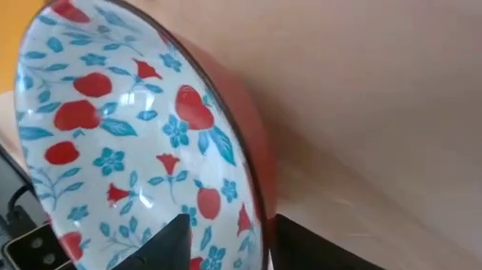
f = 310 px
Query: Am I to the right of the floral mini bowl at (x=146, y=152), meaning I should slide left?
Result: yes
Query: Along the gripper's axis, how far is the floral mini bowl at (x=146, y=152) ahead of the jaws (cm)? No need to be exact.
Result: 5 cm ahead.
